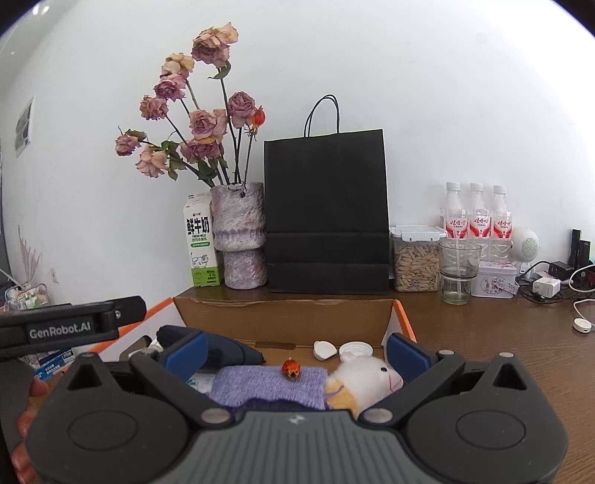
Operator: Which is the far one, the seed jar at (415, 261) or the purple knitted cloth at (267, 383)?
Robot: the seed jar
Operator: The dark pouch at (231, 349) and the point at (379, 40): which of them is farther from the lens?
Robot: the point at (379, 40)
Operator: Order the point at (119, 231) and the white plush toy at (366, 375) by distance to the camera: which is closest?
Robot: the white plush toy at (366, 375)
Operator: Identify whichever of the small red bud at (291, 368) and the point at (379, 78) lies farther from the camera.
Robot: the point at (379, 78)
